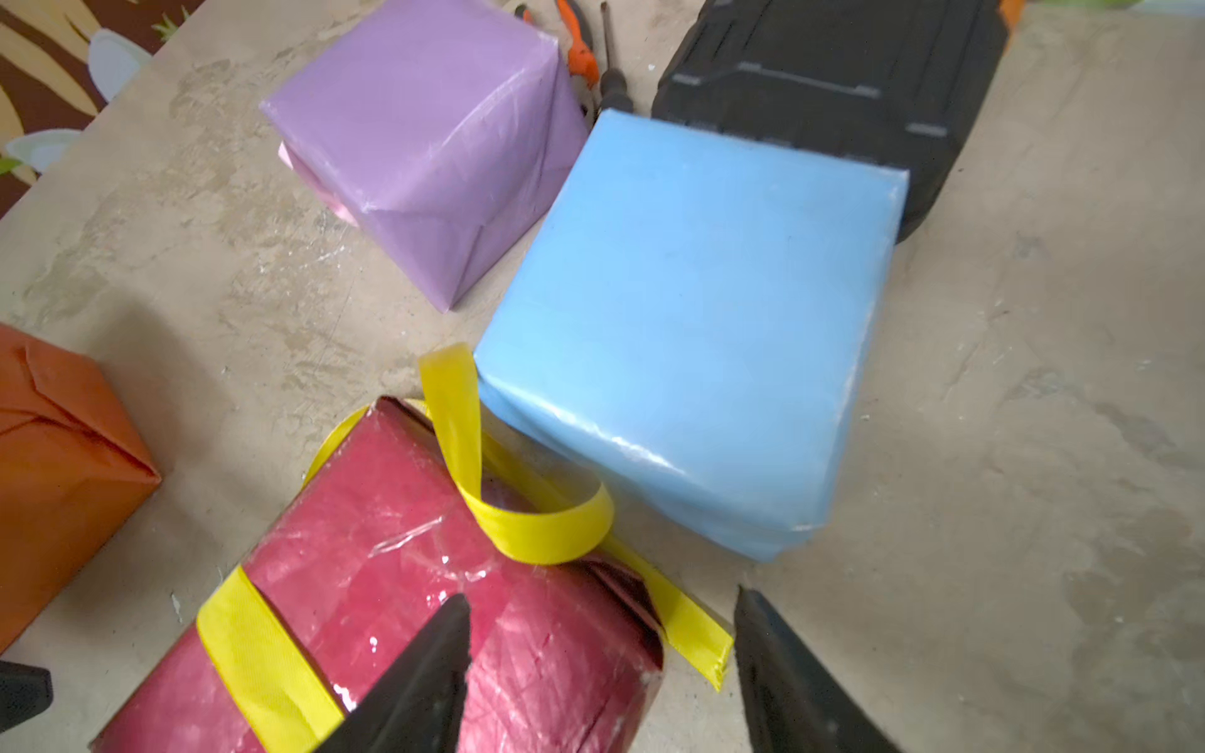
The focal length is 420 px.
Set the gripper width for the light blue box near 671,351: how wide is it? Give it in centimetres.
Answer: about 12.6 cm
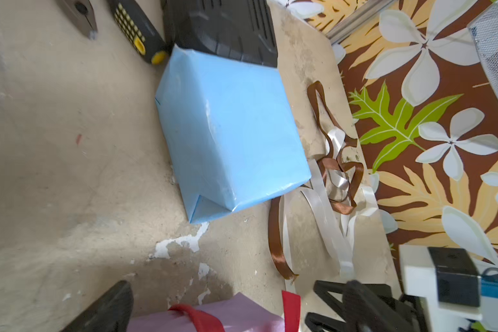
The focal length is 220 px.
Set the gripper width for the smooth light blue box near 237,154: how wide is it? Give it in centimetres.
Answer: about 14.1 cm
